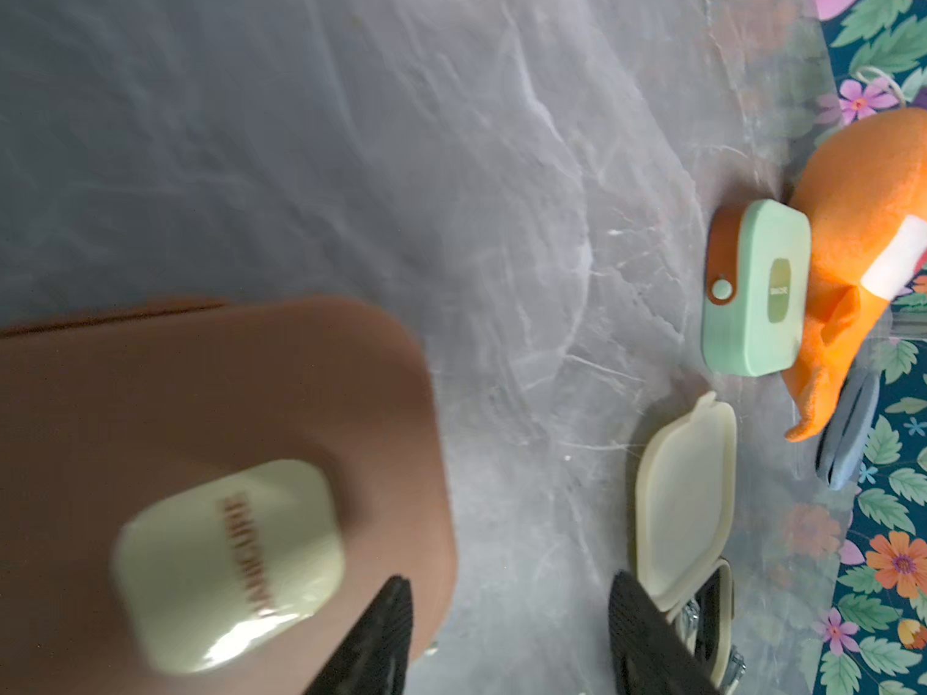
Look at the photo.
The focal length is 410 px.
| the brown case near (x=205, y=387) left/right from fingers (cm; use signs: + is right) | -6.6 |
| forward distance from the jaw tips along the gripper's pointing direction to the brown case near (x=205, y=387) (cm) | 1.2 |
